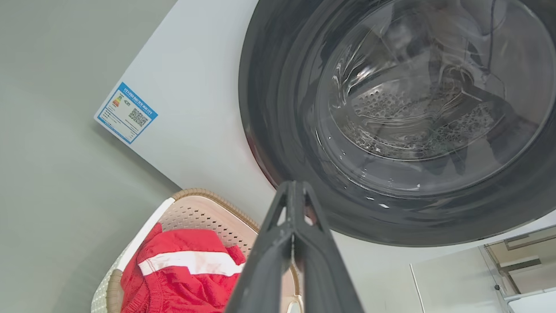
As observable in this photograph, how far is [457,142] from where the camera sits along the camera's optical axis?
1.401 ft

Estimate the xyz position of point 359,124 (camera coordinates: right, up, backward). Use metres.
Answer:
(0.130, 0.050, -0.443)

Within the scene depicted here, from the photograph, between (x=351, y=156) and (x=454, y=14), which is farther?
(x=351, y=156)

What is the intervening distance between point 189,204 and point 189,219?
47mm

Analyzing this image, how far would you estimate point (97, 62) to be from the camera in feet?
2.007

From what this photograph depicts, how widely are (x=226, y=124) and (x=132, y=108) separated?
0.565 ft

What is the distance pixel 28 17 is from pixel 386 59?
65.4 cm

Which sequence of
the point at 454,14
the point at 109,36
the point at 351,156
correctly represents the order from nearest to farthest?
the point at 454,14 → the point at 351,156 → the point at 109,36

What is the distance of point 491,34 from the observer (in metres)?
0.323

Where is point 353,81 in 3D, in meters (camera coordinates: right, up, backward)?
(0.109, 0.108, -0.407)

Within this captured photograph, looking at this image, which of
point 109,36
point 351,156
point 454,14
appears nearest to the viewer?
point 454,14

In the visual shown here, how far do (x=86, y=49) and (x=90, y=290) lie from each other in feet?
1.599

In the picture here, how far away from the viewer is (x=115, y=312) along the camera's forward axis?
1.065 feet

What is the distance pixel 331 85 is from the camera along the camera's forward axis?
401 millimetres

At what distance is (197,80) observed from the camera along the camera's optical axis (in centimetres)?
42.8

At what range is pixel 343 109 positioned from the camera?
0.428 meters

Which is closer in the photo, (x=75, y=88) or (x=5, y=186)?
(x=5, y=186)

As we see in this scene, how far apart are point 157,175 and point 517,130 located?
633 mm

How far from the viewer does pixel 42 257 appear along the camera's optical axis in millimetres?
380

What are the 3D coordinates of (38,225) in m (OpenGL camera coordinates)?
(-0.346, -0.099, -0.398)

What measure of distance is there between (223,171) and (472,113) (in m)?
0.416

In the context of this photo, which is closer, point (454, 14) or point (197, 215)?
point (454, 14)

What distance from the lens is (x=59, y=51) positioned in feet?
1.842
